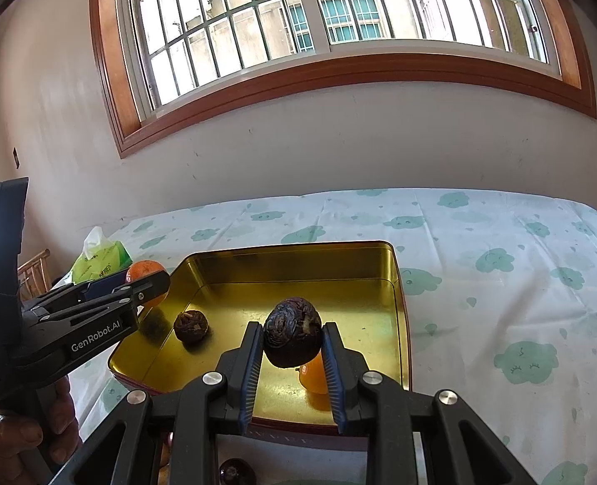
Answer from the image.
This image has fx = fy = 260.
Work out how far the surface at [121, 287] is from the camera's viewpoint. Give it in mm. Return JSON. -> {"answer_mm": 145}
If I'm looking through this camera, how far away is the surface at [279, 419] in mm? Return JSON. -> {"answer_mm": 156}
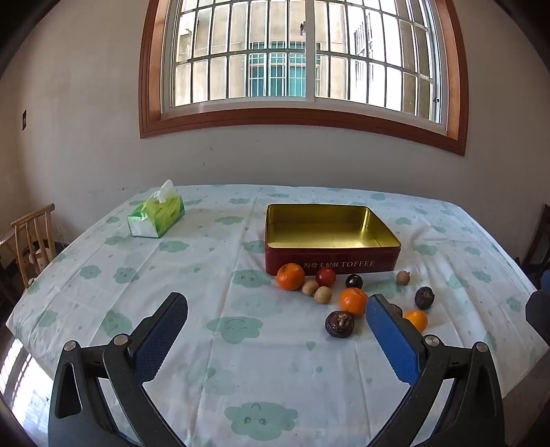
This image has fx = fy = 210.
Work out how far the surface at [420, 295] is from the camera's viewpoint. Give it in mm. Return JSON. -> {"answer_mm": 262}
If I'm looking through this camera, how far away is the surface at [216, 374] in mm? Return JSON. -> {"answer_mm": 187}
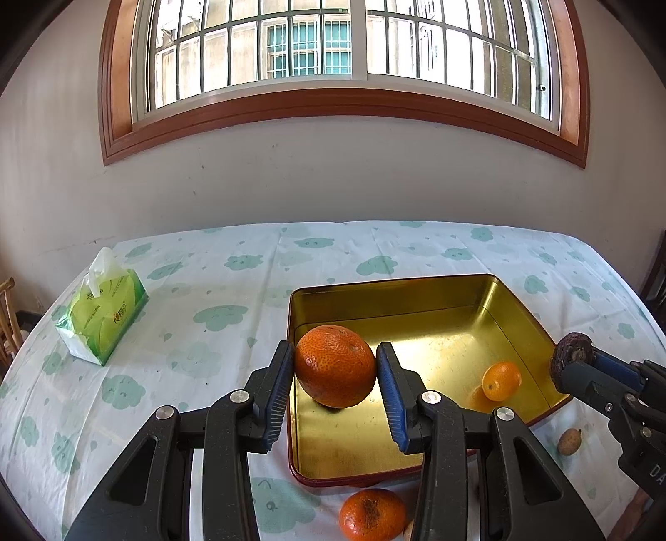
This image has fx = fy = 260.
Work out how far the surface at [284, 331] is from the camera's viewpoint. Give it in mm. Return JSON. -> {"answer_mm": 270}
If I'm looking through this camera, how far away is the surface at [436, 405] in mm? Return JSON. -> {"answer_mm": 74}
